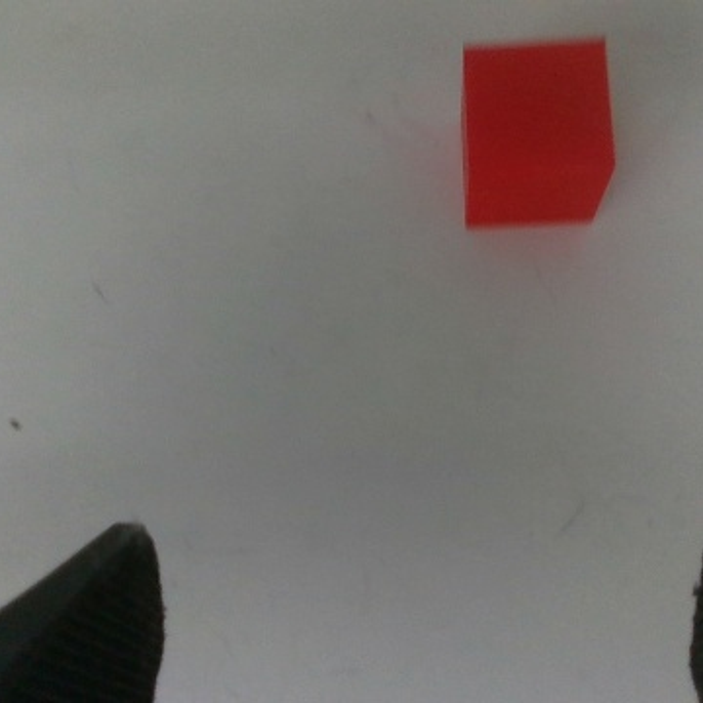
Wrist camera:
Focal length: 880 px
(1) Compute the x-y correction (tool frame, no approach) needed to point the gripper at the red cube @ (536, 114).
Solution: Right by 4.6 centimetres and up by 4.5 centimetres.
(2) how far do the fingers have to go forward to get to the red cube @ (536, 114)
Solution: 21.3 centimetres.
